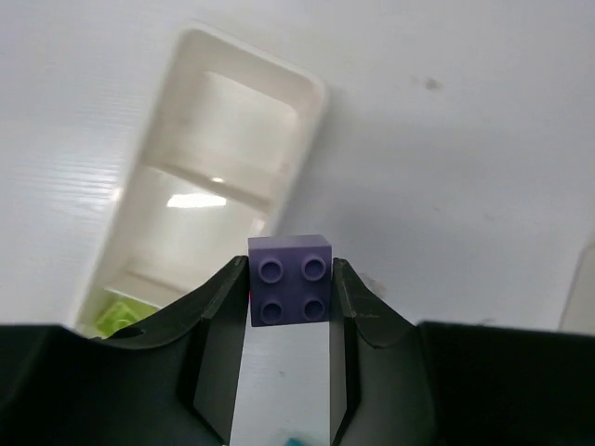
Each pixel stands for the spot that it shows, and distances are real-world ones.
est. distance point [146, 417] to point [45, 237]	272 mm
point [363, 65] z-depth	280 mm
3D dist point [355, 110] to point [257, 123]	77 mm
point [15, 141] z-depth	264 mm
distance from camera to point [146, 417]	60 mm
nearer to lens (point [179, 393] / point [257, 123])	Point [179, 393]
